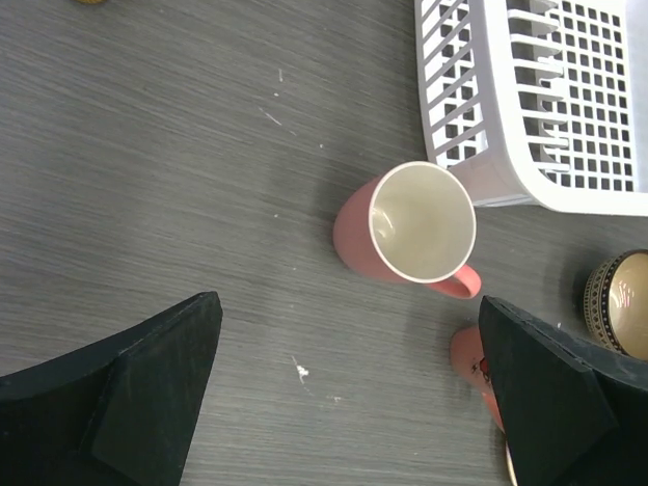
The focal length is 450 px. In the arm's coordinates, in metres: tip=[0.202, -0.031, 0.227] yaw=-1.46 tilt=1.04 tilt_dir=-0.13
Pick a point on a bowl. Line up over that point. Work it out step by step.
Bowl: pixel (632, 300)
Going straight down, the gripper lands at: (245, 298)
Offset right in the image ≈ 0.387 m
Offset up in the image ≈ -0.003 m
Image right, in the arm's axes = (cos(yaw), sin(yaw)) = (cos(-1.46), sin(-1.46)) = (0.111, -0.994)
Image up, in the arm's axes = (-sin(yaw), cos(yaw)) = (0.994, 0.111)
Move = offset right × image right + offset up × image up = 0.387 × (0.111, -0.994) + (-0.003) × (0.994, 0.111) = (0.040, -0.385) m
New position = tip + move = (0.202, -0.031) + (0.040, -0.385) = (0.242, -0.416) m
Distance to move = √(0.040² + (-0.385)²) = 0.387 m
Lined up already (within 0.02 m)? 0.387 ≥ 0.02, so no
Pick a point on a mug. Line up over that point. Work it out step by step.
Mug: pixel (403, 238)
Going straight down, the gripper lands at: (245, 298)
Offset right in the image ≈ 0.127 m
Offset up in the image ≈ 0.051 m
Image right, in the arm's axes = (cos(yaw), sin(yaw)) = (cos(-1.46), sin(-1.46)) = (0.111, -0.994)
Image up, in the arm's axes = (-sin(yaw), cos(yaw)) = (0.994, 0.111)
Move = offset right × image right + offset up × image up = 0.127 × (0.111, -0.994) + 0.051 × (0.994, 0.111) = (0.065, -0.121) m
New position = tip + move = (0.202, -0.031) + (0.065, -0.121) = (0.267, -0.152) m
Distance to move = √(0.065² + (-0.121)²) = 0.137 m
Lined up already (within 0.02 m)? 0.137 ≥ 0.02, so no
